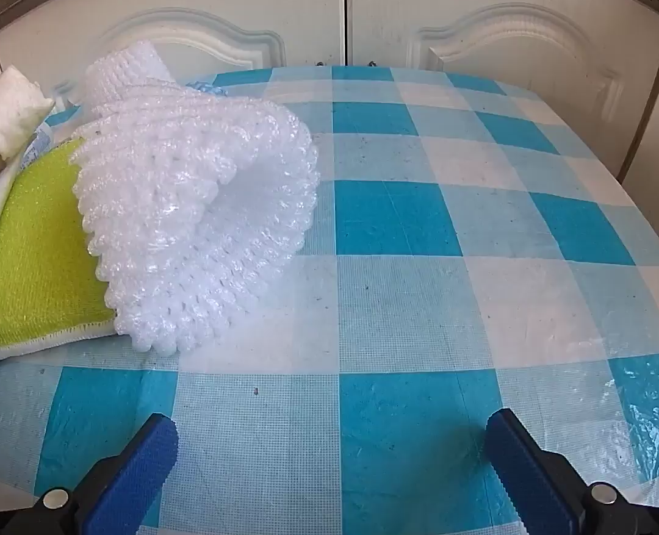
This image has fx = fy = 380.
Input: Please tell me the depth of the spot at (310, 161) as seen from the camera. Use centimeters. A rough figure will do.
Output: 12cm
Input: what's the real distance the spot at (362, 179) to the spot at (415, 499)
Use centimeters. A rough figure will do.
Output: 16cm
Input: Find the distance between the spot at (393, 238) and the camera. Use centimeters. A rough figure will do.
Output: 17cm
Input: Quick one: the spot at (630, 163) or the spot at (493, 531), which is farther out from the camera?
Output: the spot at (630, 163)
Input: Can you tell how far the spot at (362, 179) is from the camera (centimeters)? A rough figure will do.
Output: 20cm
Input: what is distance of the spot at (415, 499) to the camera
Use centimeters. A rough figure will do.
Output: 9cm
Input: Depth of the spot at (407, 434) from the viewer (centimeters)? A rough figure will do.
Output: 11cm
